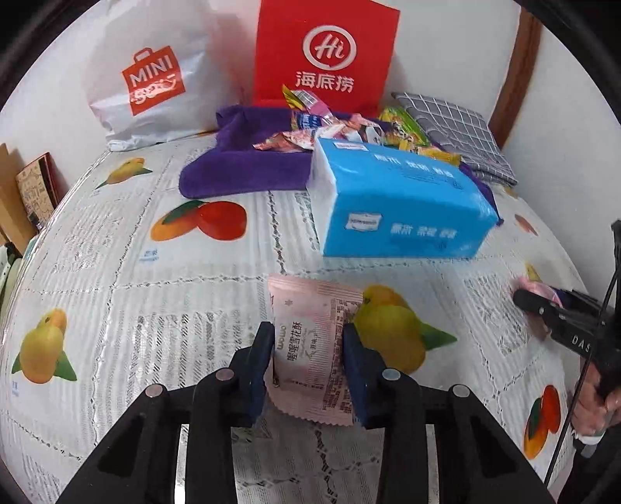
Of the two, the point at (316, 427) and the point at (362, 195), which one is farther back?
(A) the point at (316, 427) (B) the point at (362, 195)
(B) the point at (362, 195)
How far is the point at (294, 95) from where the picture was taken?
(A) 763 mm (B) 243 mm (C) 431 mm
(B) 243 mm
Is the point at (130, 189) out past 100 mm from the camera?
(A) No (B) Yes
(B) Yes
